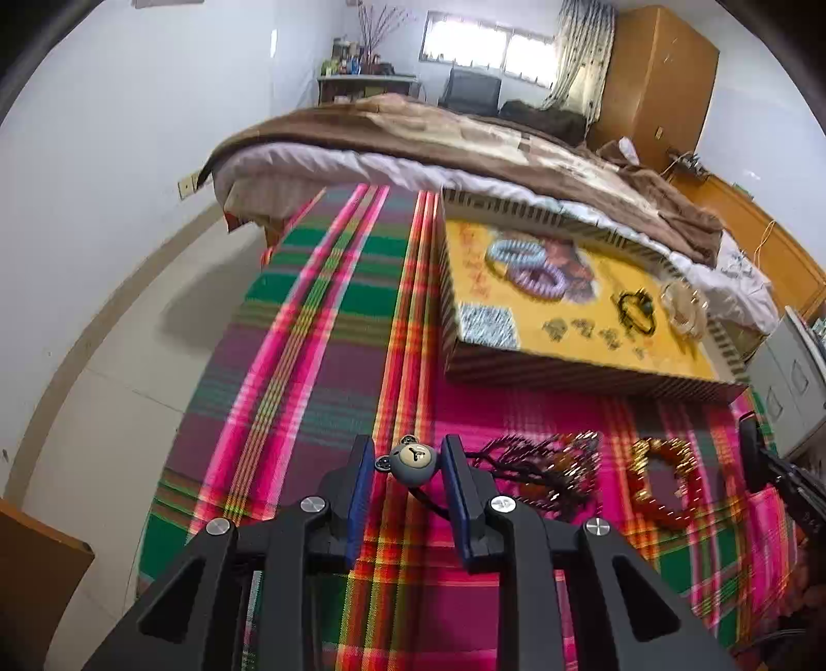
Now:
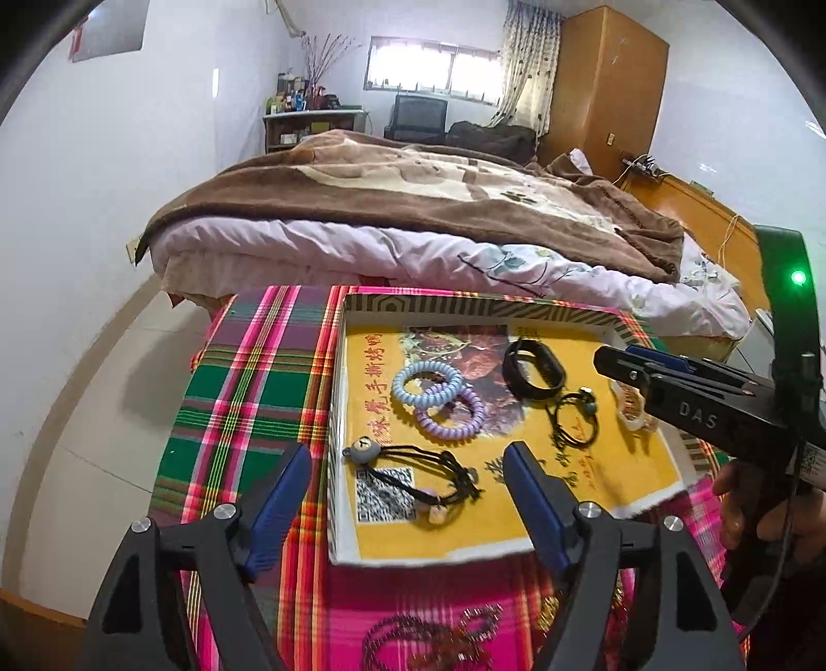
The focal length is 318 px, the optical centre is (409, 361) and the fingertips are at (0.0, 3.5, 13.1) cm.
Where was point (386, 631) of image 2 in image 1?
[497, 453]
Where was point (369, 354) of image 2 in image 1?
[461, 234]
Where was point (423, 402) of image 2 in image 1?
[516, 264]
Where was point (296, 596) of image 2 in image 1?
[398, 406]
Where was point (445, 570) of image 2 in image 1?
[547, 397]
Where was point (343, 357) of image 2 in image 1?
[445, 225]
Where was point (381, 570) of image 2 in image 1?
[487, 388]
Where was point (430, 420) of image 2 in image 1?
[522, 279]
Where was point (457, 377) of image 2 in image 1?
[543, 252]
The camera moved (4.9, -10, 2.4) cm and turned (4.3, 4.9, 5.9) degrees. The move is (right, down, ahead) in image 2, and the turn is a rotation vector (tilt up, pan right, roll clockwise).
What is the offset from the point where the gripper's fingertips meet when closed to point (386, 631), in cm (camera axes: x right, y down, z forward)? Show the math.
In image 1: (497, 453)
Lens distortion: too large to triangulate
Depth ≈ 13.1 cm
Right of the camera ≈ -1.3 cm
Down from the camera ≈ 15.3 cm
From the fingertips = (right, down, depth) - fingertips = (-1.3, 15.3, 13.1) - (0.0, 3.5, 13.1) = (-1.3, 11.8, 0.0) cm
Between the fingers? no
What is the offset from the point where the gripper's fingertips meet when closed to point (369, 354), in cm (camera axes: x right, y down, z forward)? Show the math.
In image 1: (461, 234)
Lens distortion: too large to triangulate
Depth ≈ 28.2 cm
Right of the camera = (x - centre x) × depth / focal length = (369 - 409) × 28.2 / 318 = -3.5 cm
Down from the camera = (y - centre y) × depth / focal length = (354 - 361) × 28.2 / 318 = -0.6 cm
From the fingertips = (right, down, depth) - fingertips = (-3.5, -0.6, 28.2) - (0.0, 3.5, 13.1) = (-3.5, -4.1, 15.1) cm
Between the fingers? no
